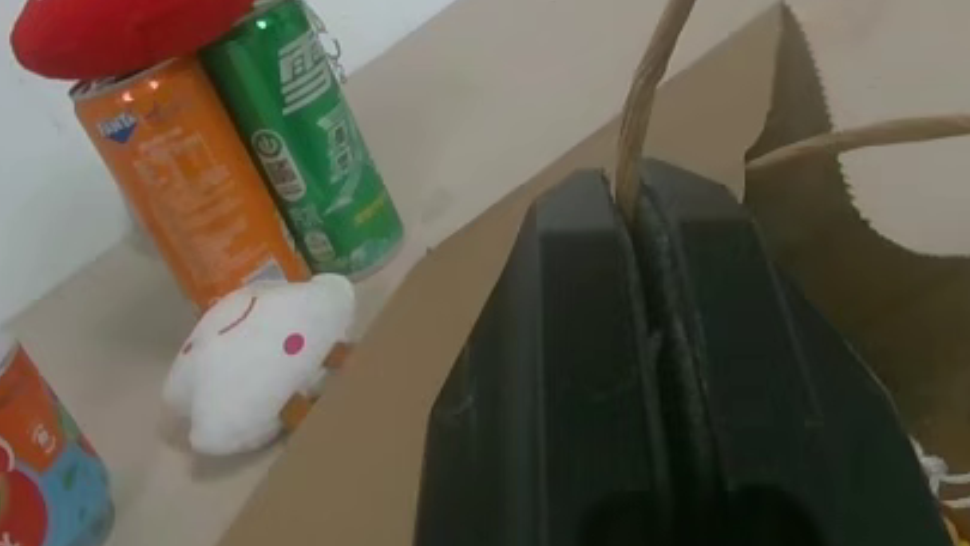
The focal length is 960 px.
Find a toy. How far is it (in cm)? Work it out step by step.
Pixel: (252, 367)
Edges: (194, 449), (319, 276)
Size in the image = √((319 - 194)² + (449 - 276)²) = 213 px
True size ≈ 8.5 cm
Depth = focal length × true size / size in the image = 960 × 8.5 / 213 = 38.3 cm
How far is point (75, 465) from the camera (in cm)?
35.8
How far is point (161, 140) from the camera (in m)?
0.416
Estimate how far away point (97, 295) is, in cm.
56.8
